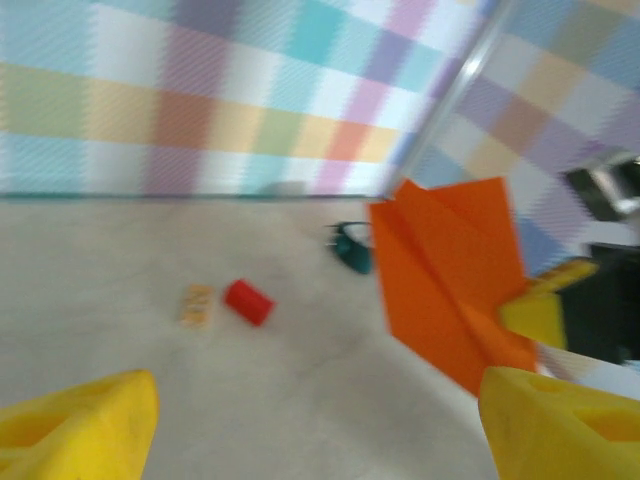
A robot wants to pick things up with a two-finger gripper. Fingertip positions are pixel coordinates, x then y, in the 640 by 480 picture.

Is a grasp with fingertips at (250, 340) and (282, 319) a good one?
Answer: No

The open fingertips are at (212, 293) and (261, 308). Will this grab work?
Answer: No

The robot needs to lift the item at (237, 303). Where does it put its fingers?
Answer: [[212, 297], [278, 316]]

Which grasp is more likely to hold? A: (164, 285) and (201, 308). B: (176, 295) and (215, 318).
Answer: B

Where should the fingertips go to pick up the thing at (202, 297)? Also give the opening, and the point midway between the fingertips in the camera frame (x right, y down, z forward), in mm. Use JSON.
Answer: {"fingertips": [[175, 304], [214, 312]], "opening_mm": 48, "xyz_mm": [-147, 83, 483]}

